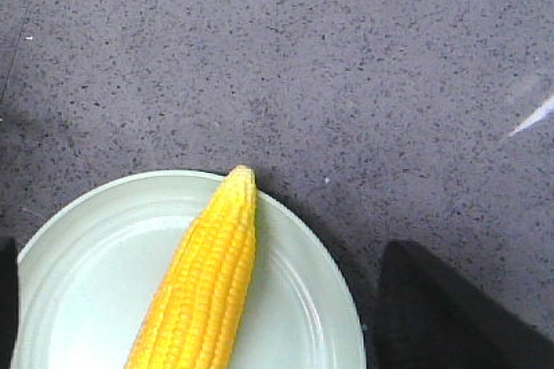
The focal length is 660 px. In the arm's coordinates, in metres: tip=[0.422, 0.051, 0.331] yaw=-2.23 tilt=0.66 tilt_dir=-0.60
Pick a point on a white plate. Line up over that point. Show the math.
White plate: at (91, 269)
Going straight down, the gripper lands at: (210, 305)
Offset right in the image ≈ -0.067 m
Offset up in the image ≈ 0.019 m
Image right, in the arm's axes = (cos(yaw), sin(yaw)) = (cos(-2.23), sin(-2.23)) = (-0.612, -0.790)
Image up, in the arm's axes = (-sin(yaw), cos(yaw)) = (0.790, -0.612)
Move = offset right × image right + offset up × image up = -0.067 × (-0.612, -0.790) + 0.019 × (0.790, -0.612) = (0.056, 0.041) m
Target = tip + move = (0.422, 0.051) + (0.056, 0.041) = (0.478, 0.092) m
Distance to move = √(0.056² + 0.041²) = 0.069 m
Lined up before the move (within 0.02 m)? 0.069 ≥ 0.02, so no
